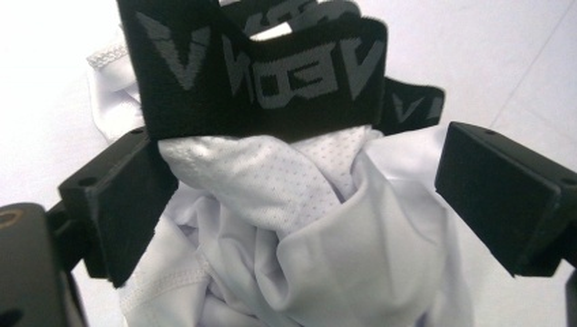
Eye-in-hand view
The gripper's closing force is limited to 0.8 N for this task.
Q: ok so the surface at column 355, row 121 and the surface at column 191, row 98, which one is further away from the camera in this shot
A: The surface at column 355, row 121.
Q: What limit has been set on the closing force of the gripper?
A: 0.8 N
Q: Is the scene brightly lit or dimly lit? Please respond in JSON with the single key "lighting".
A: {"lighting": "brightly lit"}
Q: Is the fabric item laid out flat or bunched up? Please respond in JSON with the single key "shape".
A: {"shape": "bunched up"}
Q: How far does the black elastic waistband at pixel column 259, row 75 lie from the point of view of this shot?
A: 3.8 in.
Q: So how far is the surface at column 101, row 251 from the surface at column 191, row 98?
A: 1.5 in.
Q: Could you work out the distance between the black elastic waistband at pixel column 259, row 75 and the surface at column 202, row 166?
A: 1.7 in.
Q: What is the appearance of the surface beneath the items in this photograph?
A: The items rest on a pale, plain surface.
